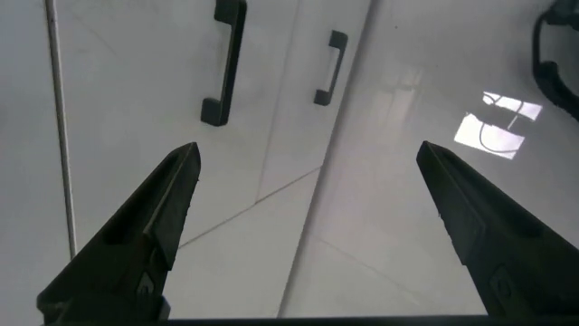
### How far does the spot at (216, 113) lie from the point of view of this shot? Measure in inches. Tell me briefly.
The spot at (216, 113) lies at roughly 9.9 inches from the camera.

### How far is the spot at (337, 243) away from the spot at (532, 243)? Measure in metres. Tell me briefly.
The estimated distance from the spot at (532, 243) to the spot at (337, 243) is 0.664 metres.

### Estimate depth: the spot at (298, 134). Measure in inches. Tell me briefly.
In camera coordinates, the spot at (298, 134) has a depth of 15.6 inches.

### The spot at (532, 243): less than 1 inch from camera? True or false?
False.

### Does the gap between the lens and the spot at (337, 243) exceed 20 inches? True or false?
True.

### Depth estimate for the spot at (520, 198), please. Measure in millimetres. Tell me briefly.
The spot at (520, 198) sits 503 millimetres from the camera.

